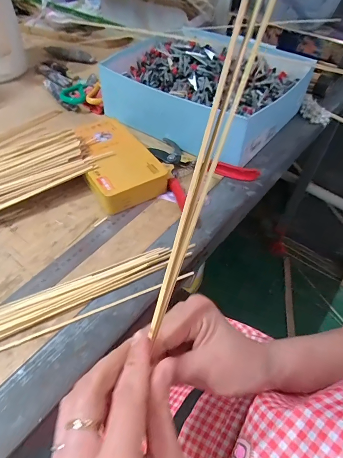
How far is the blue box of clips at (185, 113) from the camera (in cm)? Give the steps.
Opposite edges: (98, 64), (295, 114)
True size ≈ 38.8 cm
Size in the image = sqrt((295 - 98)^2 + (114 - 64)^2) = 203 px
Focal length ≈ 310 px
Distance = focal length * true size / size in the image = 310 * 38.8 / 203 = 59.3 cm
